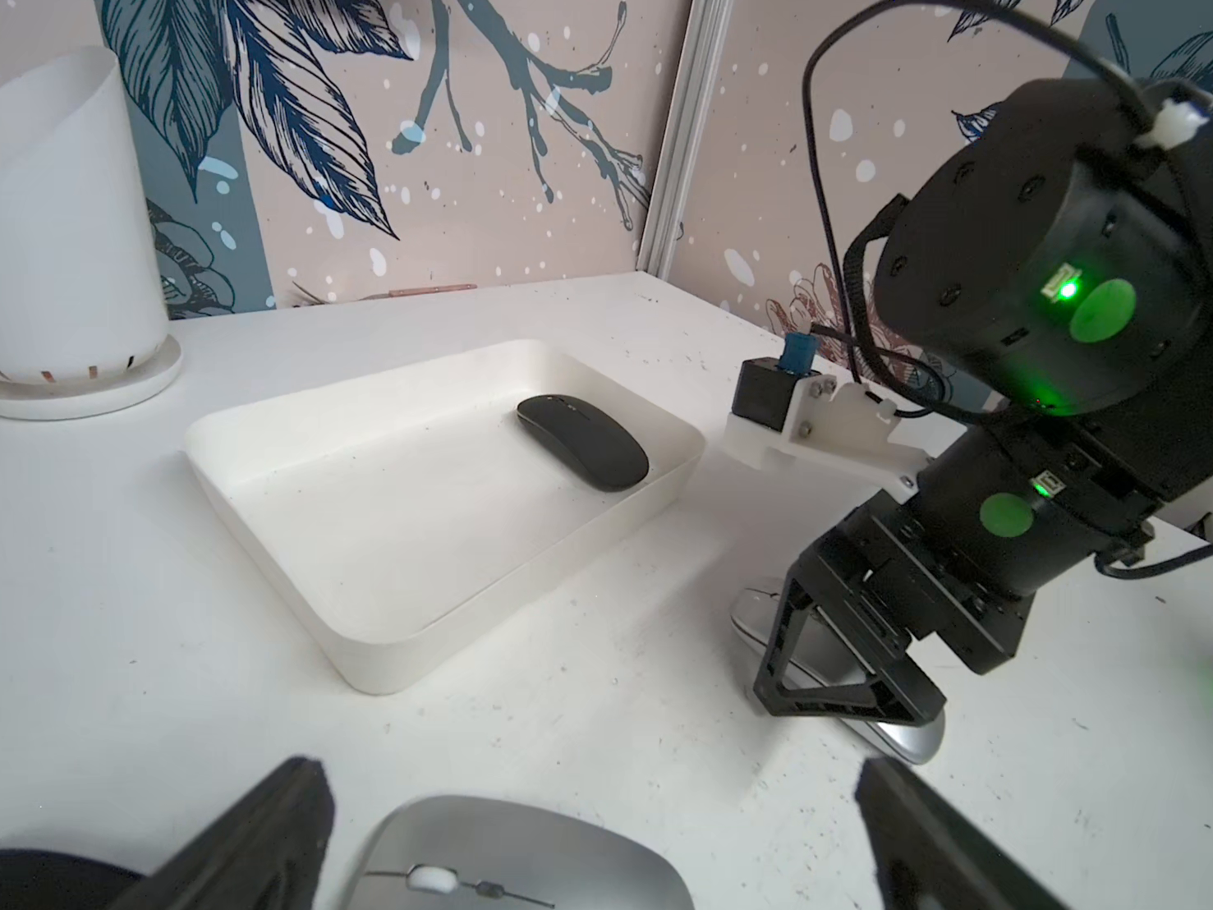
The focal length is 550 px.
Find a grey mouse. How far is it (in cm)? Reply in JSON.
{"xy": [488, 883], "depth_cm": 17.1}
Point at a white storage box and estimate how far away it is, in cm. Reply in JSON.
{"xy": [406, 513], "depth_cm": 32.6}
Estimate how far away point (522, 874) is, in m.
0.17
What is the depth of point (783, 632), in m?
0.23
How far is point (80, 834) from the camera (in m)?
0.18
